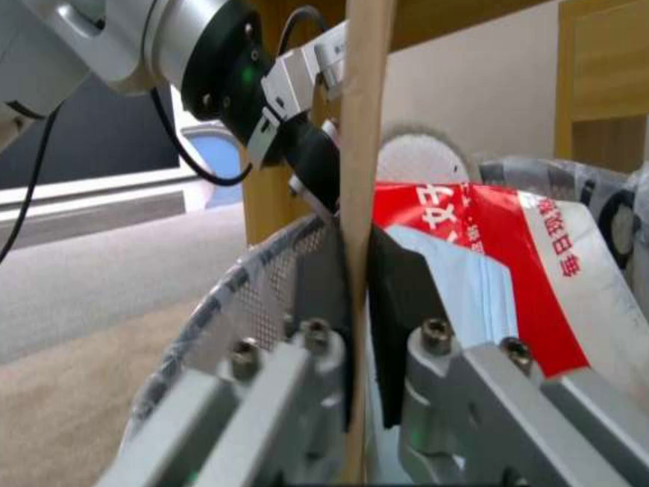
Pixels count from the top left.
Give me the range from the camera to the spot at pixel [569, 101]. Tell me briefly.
Its depth is about 37.2 centimetres.
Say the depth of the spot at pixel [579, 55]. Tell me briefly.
The spot at pixel [579, 55] sits about 36.0 centimetres away.
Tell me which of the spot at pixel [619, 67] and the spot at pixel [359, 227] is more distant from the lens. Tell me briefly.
The spot at pixel [619, 67] is farther.
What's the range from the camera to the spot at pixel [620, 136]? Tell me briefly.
About 42.7 centimetres.
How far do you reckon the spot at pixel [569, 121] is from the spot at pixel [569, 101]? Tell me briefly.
About 1.5 centimetres.
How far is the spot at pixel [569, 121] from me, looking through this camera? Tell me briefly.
Around 37.4 centimetres.
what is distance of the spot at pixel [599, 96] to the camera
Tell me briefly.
The camera is 35.2 centimetres from the spot at pixel [599, 96].
